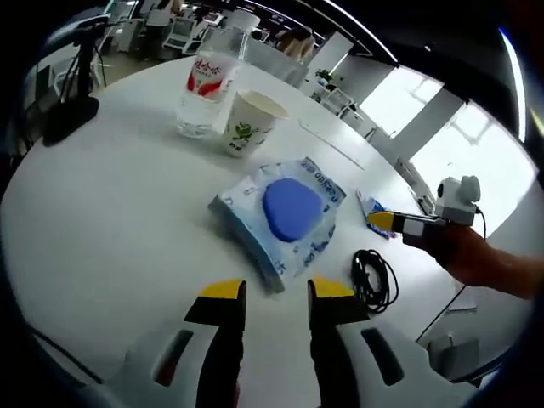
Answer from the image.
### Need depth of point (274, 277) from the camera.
~14.8 centimeters

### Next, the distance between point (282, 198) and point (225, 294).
~14.5 centimeters

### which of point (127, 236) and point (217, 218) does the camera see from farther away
point (217, 218)

